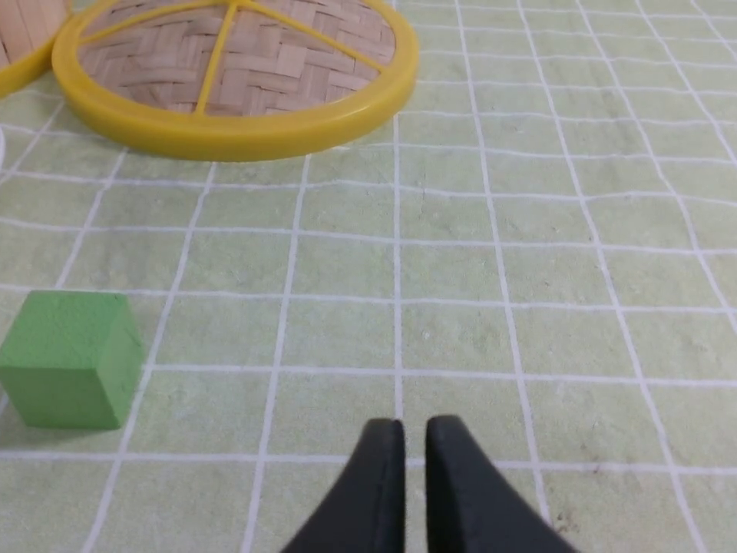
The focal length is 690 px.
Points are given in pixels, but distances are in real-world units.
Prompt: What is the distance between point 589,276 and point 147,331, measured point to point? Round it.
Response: roughly 0.20 m

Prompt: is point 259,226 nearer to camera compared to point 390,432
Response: no

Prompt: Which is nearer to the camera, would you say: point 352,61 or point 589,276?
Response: point 589,276

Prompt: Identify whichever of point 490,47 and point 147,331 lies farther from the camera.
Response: point 490,47

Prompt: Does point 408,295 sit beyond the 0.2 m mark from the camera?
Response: yes

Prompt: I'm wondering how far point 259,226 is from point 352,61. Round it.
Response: roughly 0.14 m

